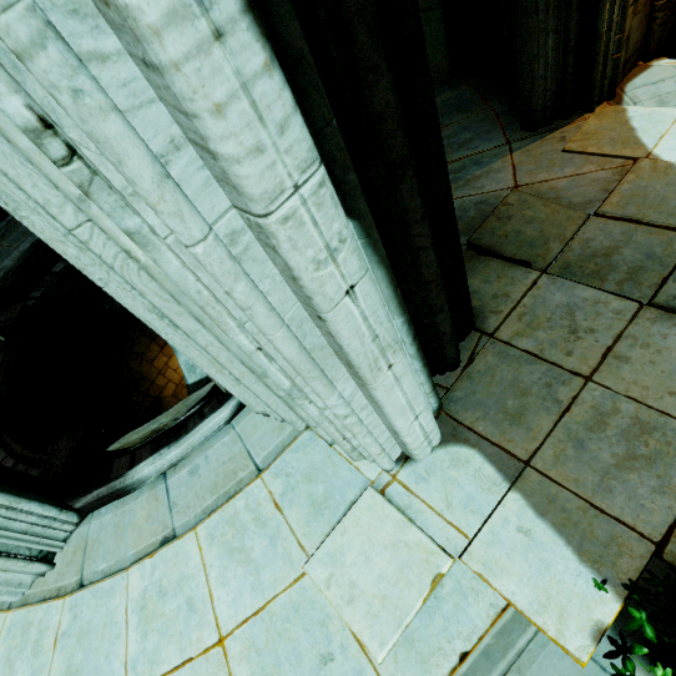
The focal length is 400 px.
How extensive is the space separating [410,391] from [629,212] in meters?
2.84

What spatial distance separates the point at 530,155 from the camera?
464cm

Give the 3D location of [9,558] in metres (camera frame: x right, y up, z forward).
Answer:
(-2.95, -1.98, 3.44)

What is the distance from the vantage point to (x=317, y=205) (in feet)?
4.59

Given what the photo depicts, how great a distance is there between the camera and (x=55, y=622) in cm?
342

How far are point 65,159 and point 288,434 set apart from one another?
112 inches

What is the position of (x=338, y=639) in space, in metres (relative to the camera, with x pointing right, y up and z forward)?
(0.00, -2.03, 2.57)

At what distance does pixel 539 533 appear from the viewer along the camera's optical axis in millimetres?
2500

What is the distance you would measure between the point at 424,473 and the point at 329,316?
73.7 inches

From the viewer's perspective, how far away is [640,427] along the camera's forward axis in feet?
8.68

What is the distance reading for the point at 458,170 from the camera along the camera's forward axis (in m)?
4.97

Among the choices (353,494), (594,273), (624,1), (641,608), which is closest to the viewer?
(641,608)

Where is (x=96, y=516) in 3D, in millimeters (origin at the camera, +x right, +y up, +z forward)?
(-2460, -1831, 3938)

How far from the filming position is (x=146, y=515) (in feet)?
12.2

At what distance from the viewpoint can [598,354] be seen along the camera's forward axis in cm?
302

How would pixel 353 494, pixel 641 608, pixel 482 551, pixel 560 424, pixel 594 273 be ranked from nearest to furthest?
1. pixel 641 608
2. pixel 482 551
3. pixel 560 424
4. pixel 353 494
5. pixel 594 273

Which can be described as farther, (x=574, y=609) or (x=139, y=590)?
(x=139, y=590)

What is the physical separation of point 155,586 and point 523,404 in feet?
11.1

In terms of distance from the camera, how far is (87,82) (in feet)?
3.25

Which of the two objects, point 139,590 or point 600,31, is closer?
point 139,590

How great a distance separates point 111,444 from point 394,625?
4312 mm

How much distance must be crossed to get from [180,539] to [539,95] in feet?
19.2

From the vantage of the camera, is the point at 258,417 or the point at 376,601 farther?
the point at 258,417
